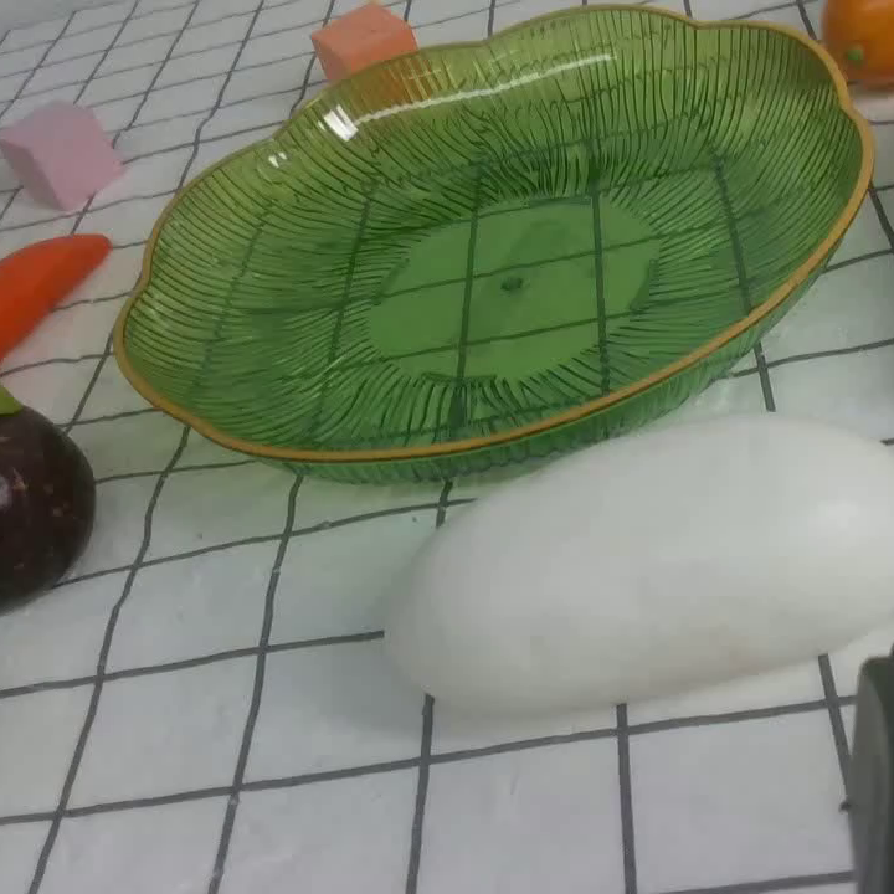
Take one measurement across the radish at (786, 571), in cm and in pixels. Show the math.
Real size ≈ 5.5 cm
Endpoints: (749, 415), (807, 659)
Apparent size = √((807 - 749)² + (659 - 415)²) = 251 px
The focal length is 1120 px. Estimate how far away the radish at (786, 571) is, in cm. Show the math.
Distance from the camera = focal length × real size / apparent size = 1120 × 5.5 / 251 = 24.5 cm
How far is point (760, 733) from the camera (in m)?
0.25
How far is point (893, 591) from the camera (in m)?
0.24
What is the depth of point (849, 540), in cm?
23.2
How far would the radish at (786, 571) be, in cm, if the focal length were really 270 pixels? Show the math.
Distance from the camera = focal length × real size / apparent size = 270 × 5.5 / 251 = 5.9 cm
